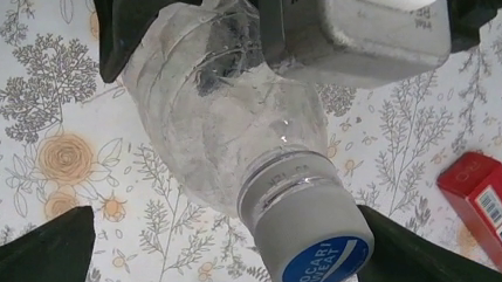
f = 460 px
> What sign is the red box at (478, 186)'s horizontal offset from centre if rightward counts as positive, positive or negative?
Positive
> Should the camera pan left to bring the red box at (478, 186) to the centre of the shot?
No
